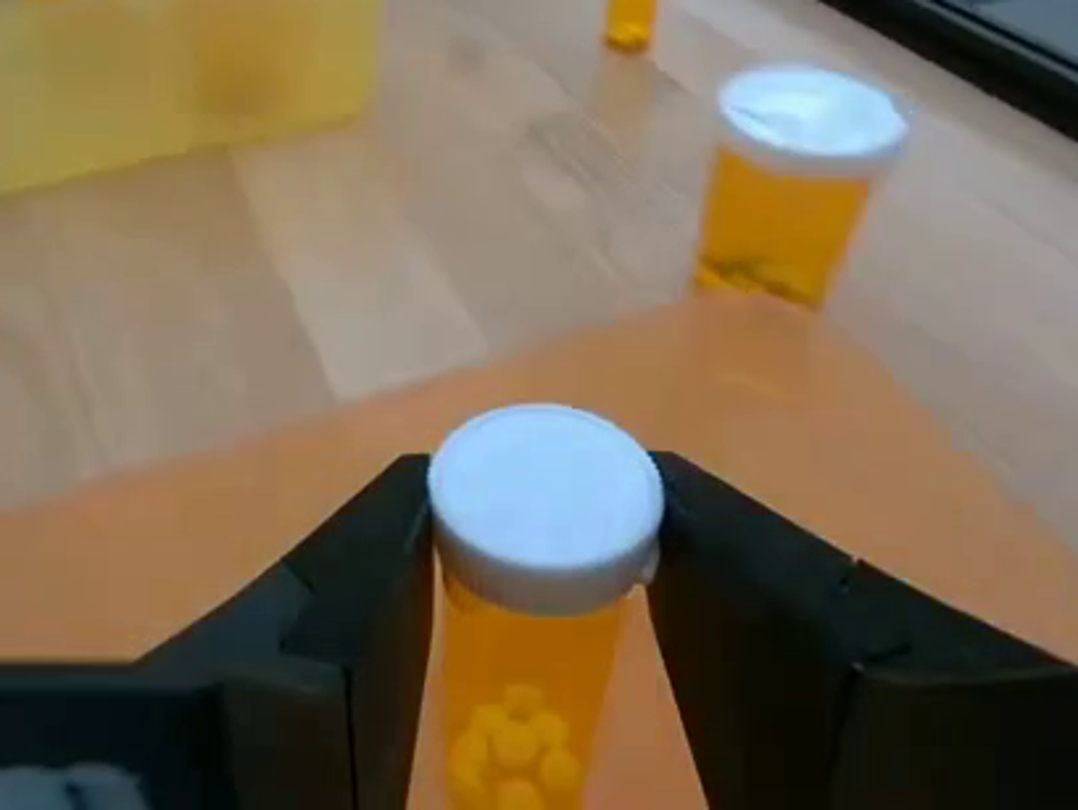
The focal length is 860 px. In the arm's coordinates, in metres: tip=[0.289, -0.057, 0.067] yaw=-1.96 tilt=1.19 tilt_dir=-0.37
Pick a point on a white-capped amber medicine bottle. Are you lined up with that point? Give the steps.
White-capped amber medicine bottle: at (541, 476)
Spot straight below the gripper: (532, 485)
Gap right in the image ~ 0.000 m
Gap up in the image ~ -0.009 m
Image right, in the arm's axes = (cos(yaw), sin(yaw)) = (cos(-1.96), sin(-1.96)) = (-0.379, -0.925)
Image up, in the arm's axes = (-sin(yaw), cos(yaw)) = (0.925, -0.379)
Move = gap right * image right + gap up * image up = 0.000 * (-0.379, -0.925) + (-0.009) * (0.925, -0.379) = (-0.008, 0.003) m
New position = tip + move = (0.289, -0.057) + (-0.008, 0.003) = (0.281, -0.054) m
Length of the move = sqrt((-0.008)**2 + 0.003**2) = 0.009 m
Lined up (within 0.02 m)? 0.009 < 0.02, so yes
